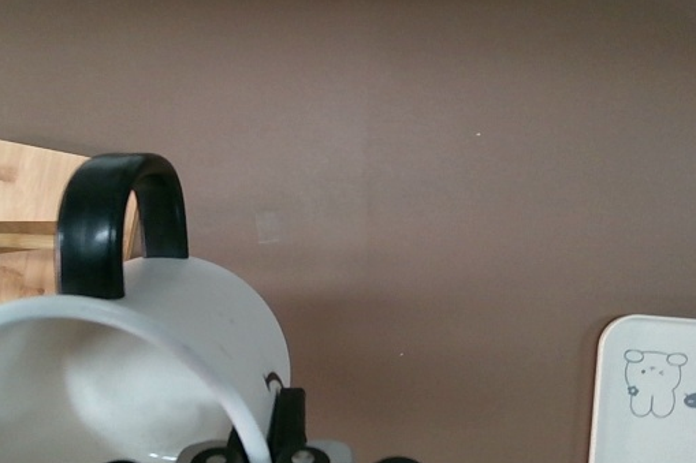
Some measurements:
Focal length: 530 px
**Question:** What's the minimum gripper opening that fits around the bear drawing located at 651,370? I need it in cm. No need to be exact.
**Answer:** 5cm

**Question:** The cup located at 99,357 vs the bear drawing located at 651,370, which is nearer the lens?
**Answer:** the cup

